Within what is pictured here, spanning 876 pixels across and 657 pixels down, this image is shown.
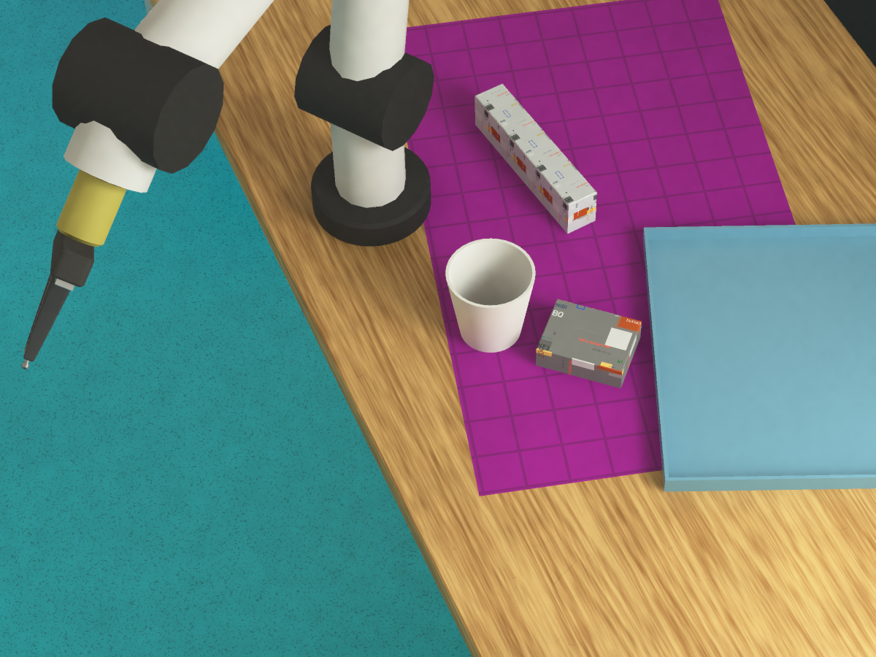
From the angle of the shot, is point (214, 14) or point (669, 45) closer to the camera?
point (214, 14)

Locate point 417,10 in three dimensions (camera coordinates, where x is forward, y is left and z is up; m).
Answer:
(2.441, 0.023, 0.359)

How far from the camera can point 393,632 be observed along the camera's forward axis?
2.91 m

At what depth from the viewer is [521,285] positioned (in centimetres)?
212.8

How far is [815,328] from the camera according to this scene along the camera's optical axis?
214.6cm

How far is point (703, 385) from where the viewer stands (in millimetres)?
2105

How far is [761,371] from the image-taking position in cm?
211.4

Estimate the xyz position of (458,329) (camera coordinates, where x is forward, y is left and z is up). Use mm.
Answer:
(2157, -20, -1)

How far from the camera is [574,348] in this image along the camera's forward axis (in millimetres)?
2105

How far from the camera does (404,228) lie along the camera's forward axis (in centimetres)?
221.6

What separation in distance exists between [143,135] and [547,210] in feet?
2.13

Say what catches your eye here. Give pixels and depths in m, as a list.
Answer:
- box [535,158]: 2.236 m

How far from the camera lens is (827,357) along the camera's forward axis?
2.12 m

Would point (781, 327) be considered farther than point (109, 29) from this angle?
Yes

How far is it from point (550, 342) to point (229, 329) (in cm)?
119.8

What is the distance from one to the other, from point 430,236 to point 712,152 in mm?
320

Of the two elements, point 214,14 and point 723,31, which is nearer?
point 214,14

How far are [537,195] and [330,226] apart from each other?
220 millimetres
